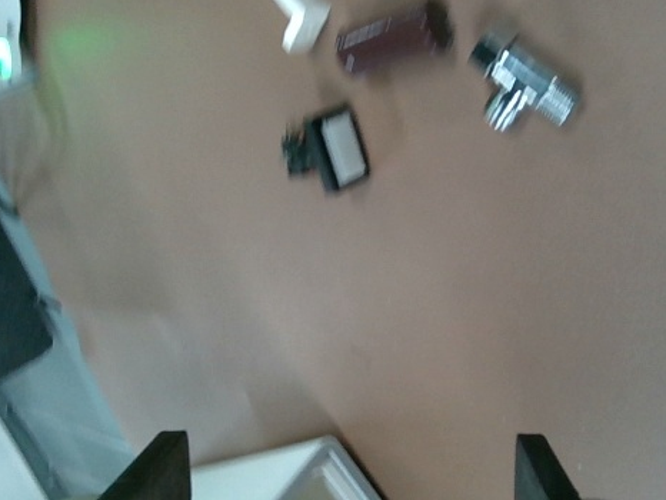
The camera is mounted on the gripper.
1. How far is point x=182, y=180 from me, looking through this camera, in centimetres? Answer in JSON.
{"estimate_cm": 49.7}
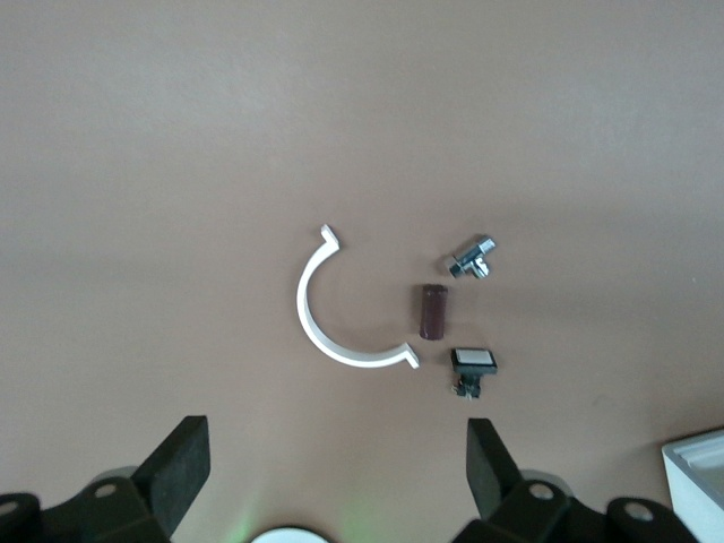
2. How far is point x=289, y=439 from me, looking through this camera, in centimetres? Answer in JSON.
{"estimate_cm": 58.9}
